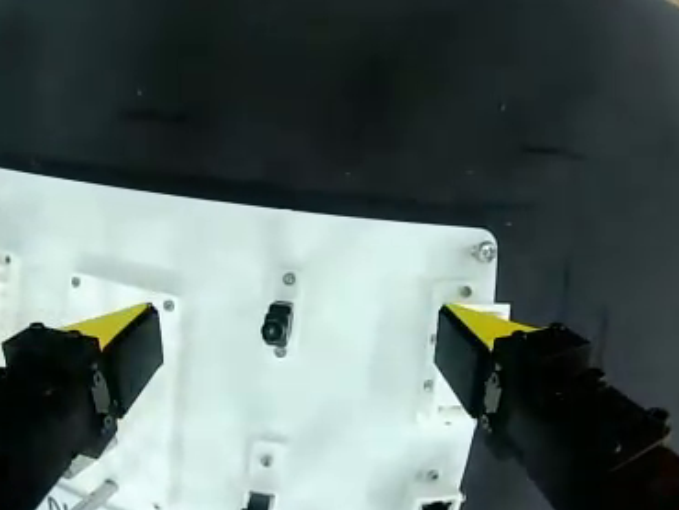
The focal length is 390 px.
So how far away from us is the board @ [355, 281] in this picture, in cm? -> 16.8 centimetres.
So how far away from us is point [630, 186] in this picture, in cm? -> 18.5 centimetres.
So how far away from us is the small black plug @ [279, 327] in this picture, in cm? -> 13.4 centimetres.
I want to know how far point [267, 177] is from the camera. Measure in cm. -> 17.3 centimetres.
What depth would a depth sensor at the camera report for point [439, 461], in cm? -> 16.3 centimetres.
